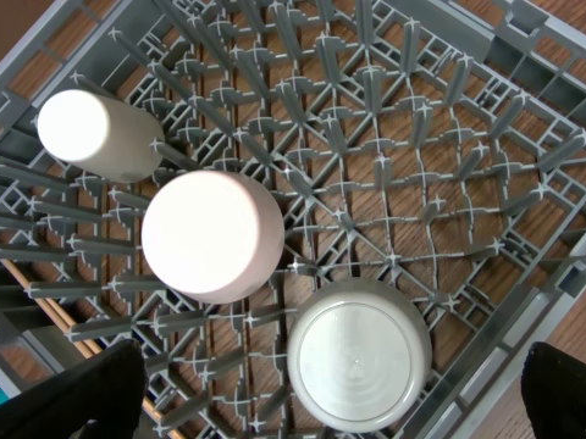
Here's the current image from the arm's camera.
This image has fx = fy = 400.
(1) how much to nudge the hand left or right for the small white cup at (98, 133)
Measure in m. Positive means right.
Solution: -0.184
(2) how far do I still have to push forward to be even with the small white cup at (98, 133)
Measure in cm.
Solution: 23.3
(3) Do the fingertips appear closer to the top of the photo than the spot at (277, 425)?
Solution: yes
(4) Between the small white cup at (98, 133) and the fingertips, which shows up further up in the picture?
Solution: the small white cup at (98, 133)
